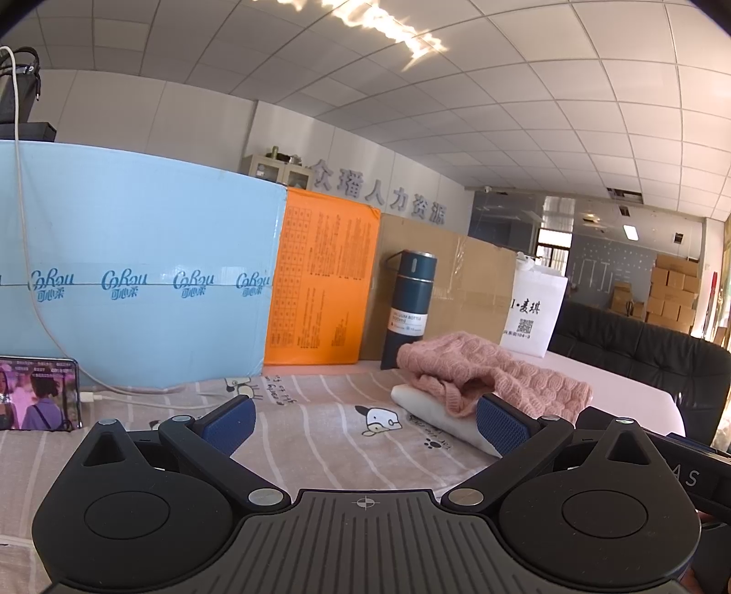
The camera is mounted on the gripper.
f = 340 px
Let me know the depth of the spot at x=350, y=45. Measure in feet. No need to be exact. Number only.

7

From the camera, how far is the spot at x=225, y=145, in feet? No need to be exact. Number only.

11

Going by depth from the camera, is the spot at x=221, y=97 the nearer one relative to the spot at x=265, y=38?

No

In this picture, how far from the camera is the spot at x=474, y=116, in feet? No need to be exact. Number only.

10

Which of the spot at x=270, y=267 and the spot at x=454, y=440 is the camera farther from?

spot at x=270, y=267

